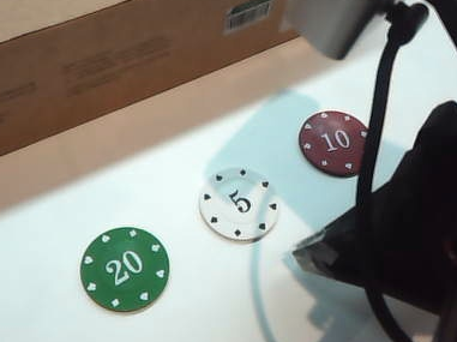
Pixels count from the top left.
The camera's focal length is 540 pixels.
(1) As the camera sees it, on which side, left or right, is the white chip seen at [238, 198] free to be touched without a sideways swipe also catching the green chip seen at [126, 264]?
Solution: Right.
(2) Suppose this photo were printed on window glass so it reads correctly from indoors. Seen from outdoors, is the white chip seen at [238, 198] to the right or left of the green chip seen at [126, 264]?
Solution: Left.
